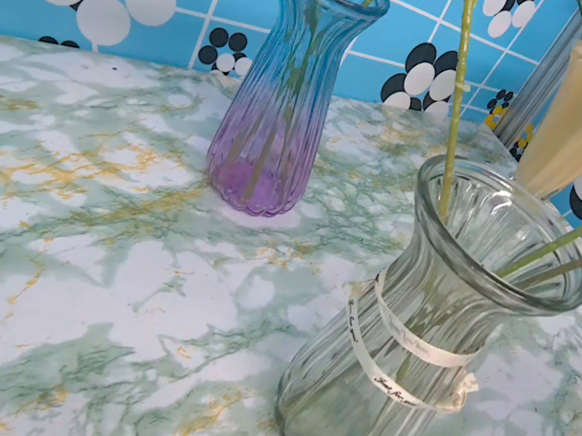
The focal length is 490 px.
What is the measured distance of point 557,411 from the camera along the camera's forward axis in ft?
1.577

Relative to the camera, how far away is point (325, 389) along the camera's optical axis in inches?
12.67

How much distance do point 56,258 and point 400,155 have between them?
1.634ft

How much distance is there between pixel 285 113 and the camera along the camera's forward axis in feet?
1.458

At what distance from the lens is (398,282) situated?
268 millimetres

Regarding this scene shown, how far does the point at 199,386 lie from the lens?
14.17 inches

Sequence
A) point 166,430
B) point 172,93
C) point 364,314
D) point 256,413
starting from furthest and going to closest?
point 172,93 > point 256,413 > point 166,430 > point 364,314

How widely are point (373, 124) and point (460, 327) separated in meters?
0.552

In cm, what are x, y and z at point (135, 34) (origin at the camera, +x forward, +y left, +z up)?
(61.0, 18.5, 20.7)

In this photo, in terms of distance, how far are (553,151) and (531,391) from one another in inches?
12.22

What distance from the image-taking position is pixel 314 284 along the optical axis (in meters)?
0.476

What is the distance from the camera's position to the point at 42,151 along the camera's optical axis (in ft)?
1.515

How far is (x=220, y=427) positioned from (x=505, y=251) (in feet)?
0.728

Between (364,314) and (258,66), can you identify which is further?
(258,66)

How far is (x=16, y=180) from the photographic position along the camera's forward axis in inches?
16.83

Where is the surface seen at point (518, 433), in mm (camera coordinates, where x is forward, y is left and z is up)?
(441, -215, -190)

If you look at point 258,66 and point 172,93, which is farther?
point 172,93

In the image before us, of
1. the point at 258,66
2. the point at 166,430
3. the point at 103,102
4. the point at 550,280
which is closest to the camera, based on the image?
the point at 550,280

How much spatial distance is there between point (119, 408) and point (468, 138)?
733 mm

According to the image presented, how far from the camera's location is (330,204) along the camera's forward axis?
577 mm

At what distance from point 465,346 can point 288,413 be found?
15.2 centimetres

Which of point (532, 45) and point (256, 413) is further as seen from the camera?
point (532, 45)

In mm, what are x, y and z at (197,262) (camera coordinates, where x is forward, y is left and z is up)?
(440, 81, -37)
